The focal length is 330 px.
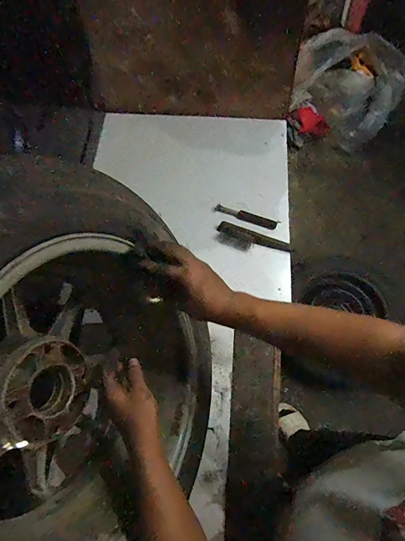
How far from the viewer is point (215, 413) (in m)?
0.701

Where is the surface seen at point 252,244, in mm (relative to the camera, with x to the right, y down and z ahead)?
(130, -67, 863)

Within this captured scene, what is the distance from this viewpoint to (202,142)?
1017mm

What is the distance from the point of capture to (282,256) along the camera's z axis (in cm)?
84.6

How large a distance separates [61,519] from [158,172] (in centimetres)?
83.5

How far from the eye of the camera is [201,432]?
0.588 m

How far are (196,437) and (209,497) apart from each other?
0.150 m

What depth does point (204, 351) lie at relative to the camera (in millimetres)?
644

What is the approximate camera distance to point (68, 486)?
0.476m

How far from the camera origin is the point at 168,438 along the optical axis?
0.548 metres

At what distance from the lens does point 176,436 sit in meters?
0.557

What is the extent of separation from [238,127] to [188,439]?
858mm

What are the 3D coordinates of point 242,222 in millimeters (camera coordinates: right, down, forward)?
(110, -128, 904)

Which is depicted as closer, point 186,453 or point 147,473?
point 147,473

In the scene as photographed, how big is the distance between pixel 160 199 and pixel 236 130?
0.307 meters

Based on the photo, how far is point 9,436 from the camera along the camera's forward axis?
1.462ft

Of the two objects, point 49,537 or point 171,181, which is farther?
point 171,181

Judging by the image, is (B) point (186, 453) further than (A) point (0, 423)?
Yes

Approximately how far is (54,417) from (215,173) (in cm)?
75.8

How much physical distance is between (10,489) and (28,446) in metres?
0.052

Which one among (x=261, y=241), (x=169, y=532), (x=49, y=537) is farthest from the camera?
(x=261, y=241)

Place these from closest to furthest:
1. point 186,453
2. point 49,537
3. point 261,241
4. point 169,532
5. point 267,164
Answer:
point 169,532, point 49,537, point 186,453, point 261,241, point 267,164

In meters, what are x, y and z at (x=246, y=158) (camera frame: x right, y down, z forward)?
(0.133, -0.325, 1.001)
